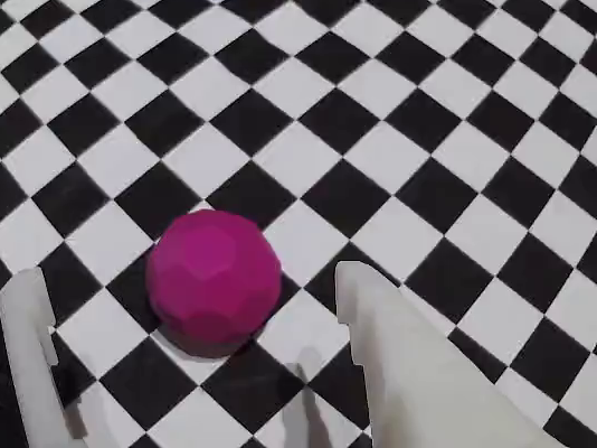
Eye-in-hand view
Give me the width of the pink ball at [212, 266], please.
a. 2 cm
b. 6 cm
c. 13 cm
d. 3 cm
d
